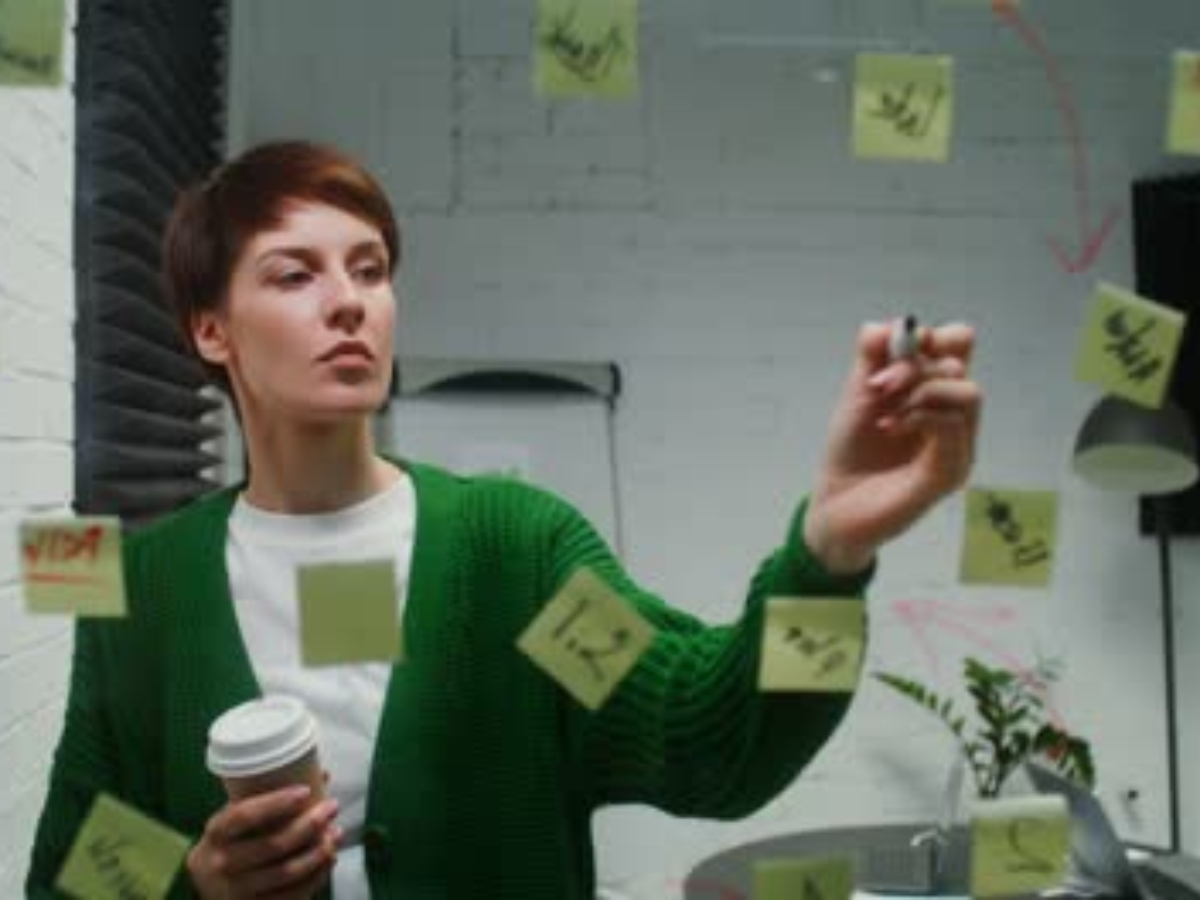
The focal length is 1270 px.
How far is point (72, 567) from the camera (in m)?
0.654
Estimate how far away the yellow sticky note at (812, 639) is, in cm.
60.8
